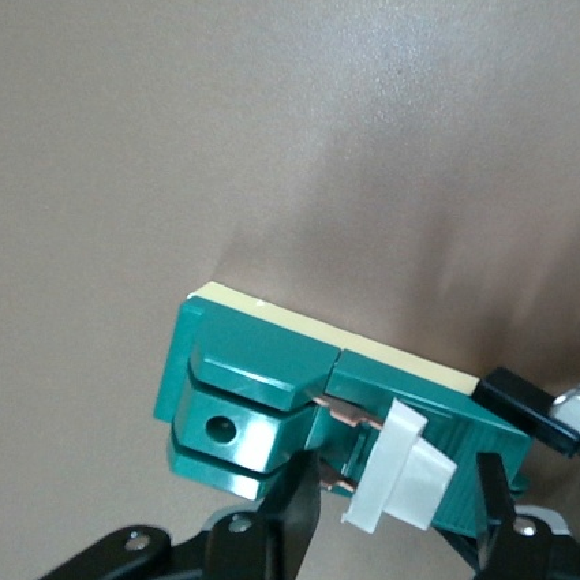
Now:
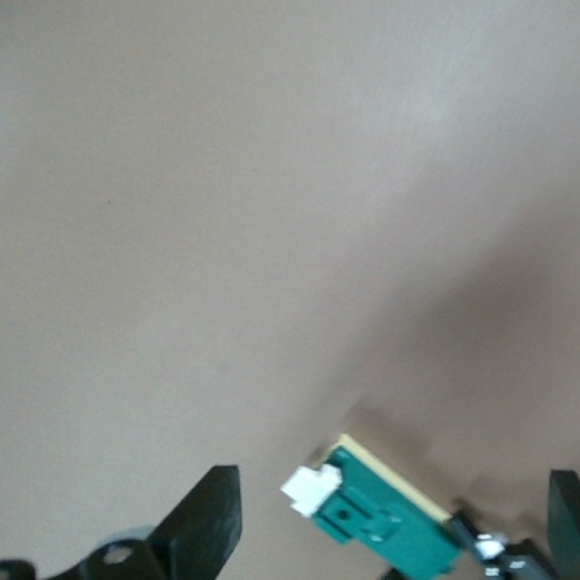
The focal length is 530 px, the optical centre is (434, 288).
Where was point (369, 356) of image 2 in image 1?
[183, 90]
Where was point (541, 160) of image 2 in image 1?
out of view
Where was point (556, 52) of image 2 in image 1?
out of view
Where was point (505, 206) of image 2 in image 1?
out of view
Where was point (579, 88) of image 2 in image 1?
out of view
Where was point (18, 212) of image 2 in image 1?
out of view
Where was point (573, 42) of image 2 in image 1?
out of view
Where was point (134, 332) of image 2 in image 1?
out of view
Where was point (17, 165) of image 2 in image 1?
out of view
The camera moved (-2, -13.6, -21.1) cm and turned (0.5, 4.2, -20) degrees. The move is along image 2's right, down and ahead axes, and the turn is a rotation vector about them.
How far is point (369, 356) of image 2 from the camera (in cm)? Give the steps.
Match in image 1: (183, 90)
Lens distortion: small
Without the rotation = (183, 90) rotated by (-0.5, -4.2, 20) degrees = (222, 6)
Shift in y = 6 − 356 = -350 px
Pixels from centre = 6 − 288 = -282 px
Depth = (focal length × move down − pixels from centre × move ahead) ÷ shift = (530 × (-13.6) − (-282) × (-21.1)) ÷ (-350) = (-7208 − 5950.2) ÷ (-350) = -13158.2 ÷ (-350) = 37.6 cm
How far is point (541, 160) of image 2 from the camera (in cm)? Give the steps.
Match in image 1: out of view, so can't triangulate
Depth by eye ≈ 33.8 cm
